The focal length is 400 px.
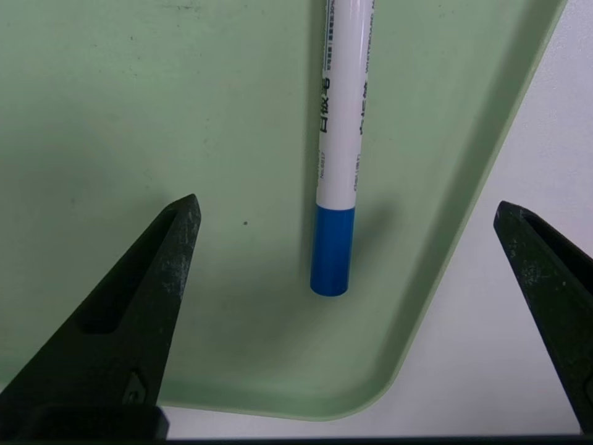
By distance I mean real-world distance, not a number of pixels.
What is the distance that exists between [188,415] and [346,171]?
149 millimetres

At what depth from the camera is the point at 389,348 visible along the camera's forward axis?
0.193 metres

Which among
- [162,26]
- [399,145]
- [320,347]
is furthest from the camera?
[320,347]

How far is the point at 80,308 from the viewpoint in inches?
3.15

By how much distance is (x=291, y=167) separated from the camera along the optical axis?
0.158 m

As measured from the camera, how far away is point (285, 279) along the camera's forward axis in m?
0.176

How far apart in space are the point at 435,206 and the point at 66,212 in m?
0.149

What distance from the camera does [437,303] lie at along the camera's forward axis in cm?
19.1

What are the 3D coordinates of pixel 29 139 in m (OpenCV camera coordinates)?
(-0.095, -0.030, 0.147)

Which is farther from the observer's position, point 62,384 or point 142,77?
point 142,77

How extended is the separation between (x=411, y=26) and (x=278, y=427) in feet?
0.655

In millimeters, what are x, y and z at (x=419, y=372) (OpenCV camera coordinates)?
(65, 80, 206)

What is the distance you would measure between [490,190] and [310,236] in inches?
3.23

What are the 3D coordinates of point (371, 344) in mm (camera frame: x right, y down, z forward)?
(37, 60, 194)

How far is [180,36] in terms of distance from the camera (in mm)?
138

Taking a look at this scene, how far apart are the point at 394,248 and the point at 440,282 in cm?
2.5

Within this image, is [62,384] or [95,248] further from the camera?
[95,248]

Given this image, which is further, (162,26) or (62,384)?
(162,26)

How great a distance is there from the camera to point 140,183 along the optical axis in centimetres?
15.6

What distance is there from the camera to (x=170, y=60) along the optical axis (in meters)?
0.141

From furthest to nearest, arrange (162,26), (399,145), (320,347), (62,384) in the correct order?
(320,347), (399,145), (162,26), (62,384)

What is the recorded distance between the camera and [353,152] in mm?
144
